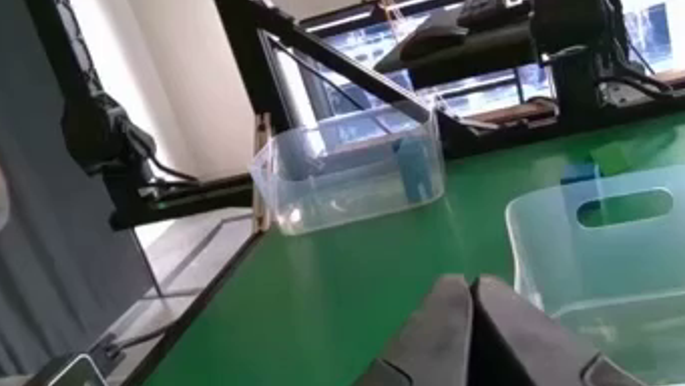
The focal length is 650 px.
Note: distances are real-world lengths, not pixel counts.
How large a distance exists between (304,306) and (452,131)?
311mm

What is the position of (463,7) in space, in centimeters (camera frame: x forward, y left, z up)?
(130.3, -24.6, 37.5)

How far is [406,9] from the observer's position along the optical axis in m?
3.183

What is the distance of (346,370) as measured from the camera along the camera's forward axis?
0.430 metres

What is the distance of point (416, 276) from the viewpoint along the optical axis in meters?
0.523

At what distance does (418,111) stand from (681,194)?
1.307ft

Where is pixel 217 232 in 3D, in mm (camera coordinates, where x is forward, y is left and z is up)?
(3542, 639, -206)

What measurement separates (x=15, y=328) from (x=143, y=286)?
2.109 feet

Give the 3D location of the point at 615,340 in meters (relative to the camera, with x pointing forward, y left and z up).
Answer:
(0.364, -0.159, -0.086)

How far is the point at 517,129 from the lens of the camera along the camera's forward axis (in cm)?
73.0

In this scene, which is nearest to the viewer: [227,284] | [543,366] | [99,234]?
[543,366]

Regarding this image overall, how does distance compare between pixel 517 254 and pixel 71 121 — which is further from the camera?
pixel 71 121

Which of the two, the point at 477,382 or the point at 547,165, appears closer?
the point at 477,382

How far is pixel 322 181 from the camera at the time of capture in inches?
26.09

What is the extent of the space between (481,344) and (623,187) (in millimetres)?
333

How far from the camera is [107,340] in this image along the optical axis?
265.3cm

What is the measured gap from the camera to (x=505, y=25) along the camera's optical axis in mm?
1140

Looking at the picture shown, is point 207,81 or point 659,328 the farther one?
point 207,81

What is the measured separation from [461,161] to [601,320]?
383 millimetres

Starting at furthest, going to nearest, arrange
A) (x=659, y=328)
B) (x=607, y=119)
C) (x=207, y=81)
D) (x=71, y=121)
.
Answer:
(x=207, y=81) > (x=71, y=121) > (x=607, y=119) > (x=659, y=328)

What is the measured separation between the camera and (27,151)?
248.5cm

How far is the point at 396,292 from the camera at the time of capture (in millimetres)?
509

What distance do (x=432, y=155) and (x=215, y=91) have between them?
3.010 meters
